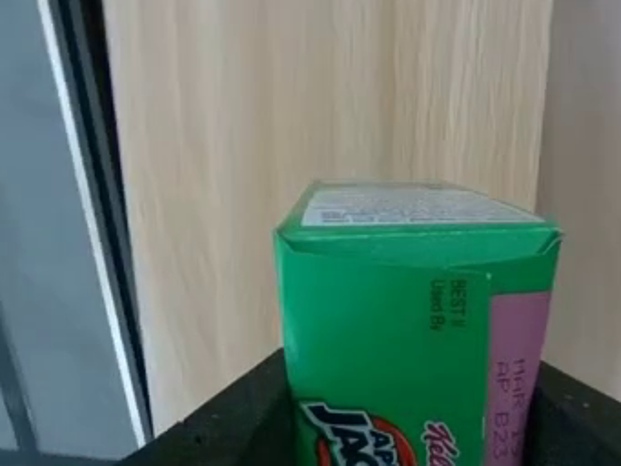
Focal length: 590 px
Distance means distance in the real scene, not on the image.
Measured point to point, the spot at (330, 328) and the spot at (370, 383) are 1.0 centimetres apart.
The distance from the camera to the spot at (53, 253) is 143.0 centimetres.
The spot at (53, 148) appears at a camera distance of 135.7 centimetres.
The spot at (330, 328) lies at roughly 8.0 centimetres from the camera.
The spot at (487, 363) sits 7.9 centimetres from the camera.
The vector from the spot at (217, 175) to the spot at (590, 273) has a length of 18.7 centimetres.
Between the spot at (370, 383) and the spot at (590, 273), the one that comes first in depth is the spot at (370, 383).
